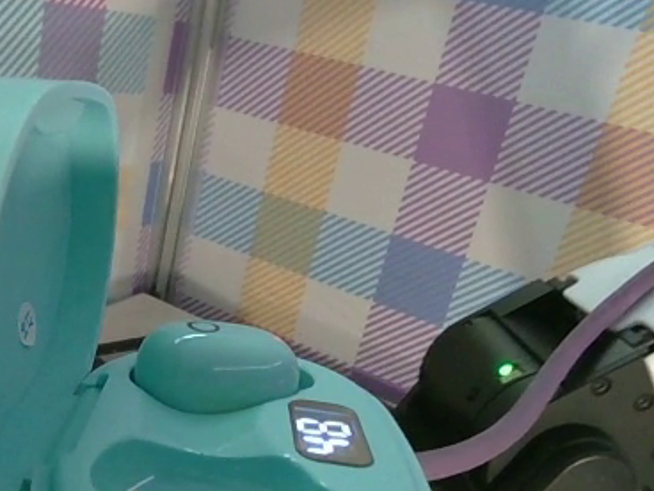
Query: Which way should the lid be pushed to move it toward the middle of the photo, left or right?
Result: Right
Query: Of two statements, 'the teal earbud at (199, 365) is left of the centre' and 'the teal earbud at (199, 365) is right of the centre', which is true, the first or the second?
Result: The first
Query: Turned a quarter turn counterclockwise, would the teal earbud at (199, 365) sit above the lid in the picture?
Result: Yes
Query: If the items were numbered upward starting from the bottom of the picture, which of the teal earbud at (199, 365) or the lid gets the larger number?
Result: The lid
